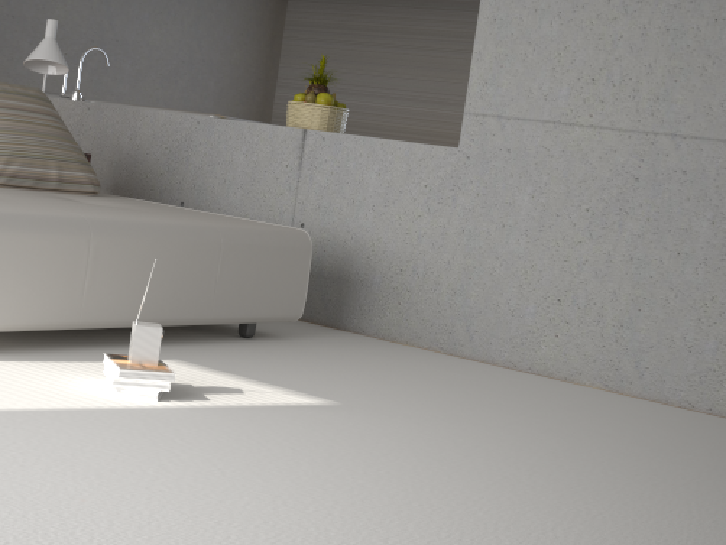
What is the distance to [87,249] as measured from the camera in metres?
4.79

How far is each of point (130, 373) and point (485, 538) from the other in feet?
4.91

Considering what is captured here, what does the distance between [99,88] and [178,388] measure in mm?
6194

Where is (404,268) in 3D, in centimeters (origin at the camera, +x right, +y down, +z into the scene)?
(21, -2, 646)

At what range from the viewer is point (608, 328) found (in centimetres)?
587

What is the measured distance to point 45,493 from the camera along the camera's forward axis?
2924 mm

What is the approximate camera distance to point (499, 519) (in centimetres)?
329

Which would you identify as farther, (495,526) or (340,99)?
(340,99)

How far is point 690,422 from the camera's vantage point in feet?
17.3

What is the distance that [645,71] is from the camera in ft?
19.0

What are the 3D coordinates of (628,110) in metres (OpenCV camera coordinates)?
(1.21, -0.74, 5.82)

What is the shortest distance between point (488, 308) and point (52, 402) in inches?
110

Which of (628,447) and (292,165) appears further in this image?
(292,165)

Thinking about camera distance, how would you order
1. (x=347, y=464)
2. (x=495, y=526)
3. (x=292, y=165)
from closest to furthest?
(x=495, y=526) → (x=347, y=464) → (x=292, y=165)

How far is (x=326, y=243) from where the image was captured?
22.1 ft

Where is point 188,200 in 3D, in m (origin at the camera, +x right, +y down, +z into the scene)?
(-0.99, -0.41, 7.24)

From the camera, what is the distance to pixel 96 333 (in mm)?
5366

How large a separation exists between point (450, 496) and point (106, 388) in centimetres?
128

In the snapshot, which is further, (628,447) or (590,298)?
(590,298)

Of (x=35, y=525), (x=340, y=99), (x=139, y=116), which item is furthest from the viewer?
(x=340, y=99)

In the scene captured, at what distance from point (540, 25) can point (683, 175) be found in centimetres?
102

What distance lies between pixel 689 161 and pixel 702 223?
0.93 ft

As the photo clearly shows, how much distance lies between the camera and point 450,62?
1101 centimetres
